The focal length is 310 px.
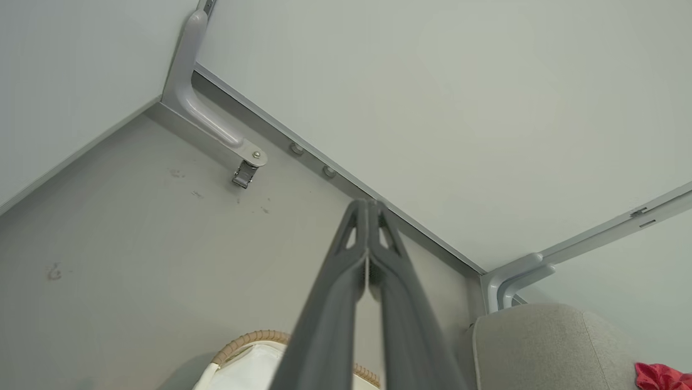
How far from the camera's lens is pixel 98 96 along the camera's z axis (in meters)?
0.369

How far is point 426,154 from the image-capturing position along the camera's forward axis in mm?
666

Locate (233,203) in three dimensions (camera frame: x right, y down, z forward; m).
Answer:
(-0.219, 0.017, 0.605)

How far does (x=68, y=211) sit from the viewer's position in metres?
0.438

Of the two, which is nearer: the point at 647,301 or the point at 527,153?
the point at 527,153

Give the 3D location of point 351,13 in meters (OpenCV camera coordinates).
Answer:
(0.009, -0.306, 0.509)

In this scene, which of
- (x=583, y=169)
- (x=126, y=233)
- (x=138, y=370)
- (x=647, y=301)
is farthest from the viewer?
(x=647, y=301)

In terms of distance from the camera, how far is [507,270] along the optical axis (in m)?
0.858

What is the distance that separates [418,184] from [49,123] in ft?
2.092

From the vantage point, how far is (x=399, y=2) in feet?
1.587

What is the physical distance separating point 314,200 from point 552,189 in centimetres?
54.6

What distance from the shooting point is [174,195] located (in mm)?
545

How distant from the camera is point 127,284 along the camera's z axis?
1.426ft

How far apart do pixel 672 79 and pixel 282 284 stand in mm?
773

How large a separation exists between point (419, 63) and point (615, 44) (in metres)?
0.314

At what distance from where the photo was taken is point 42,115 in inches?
11.92

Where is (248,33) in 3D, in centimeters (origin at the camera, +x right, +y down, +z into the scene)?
(-18.0, -29.9, 56.6)

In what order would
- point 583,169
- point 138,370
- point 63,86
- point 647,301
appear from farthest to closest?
1. point 647,301
2. point 583,169
3. point 138,370
4. point 63,86

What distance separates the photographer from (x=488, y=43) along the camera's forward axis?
19.55 inches

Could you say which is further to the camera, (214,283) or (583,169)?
(583,169)

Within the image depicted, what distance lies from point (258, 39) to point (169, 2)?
0.213 metres

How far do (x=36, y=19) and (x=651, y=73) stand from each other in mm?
795
